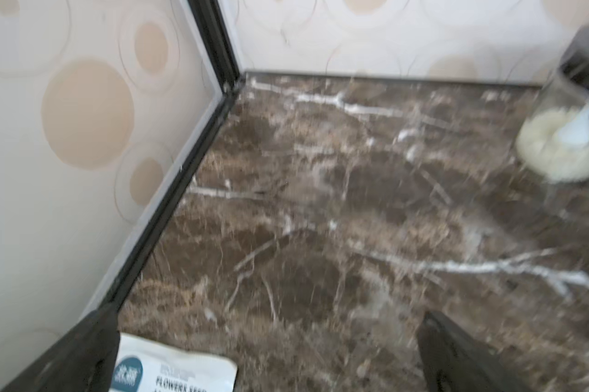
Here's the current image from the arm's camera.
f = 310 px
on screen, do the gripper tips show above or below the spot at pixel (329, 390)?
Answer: Above.
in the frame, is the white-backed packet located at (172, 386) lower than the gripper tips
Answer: Yes.
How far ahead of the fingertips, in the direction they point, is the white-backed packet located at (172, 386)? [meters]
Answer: 0.069 m.
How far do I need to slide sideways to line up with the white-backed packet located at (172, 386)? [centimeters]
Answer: Left: 6.9 cm.
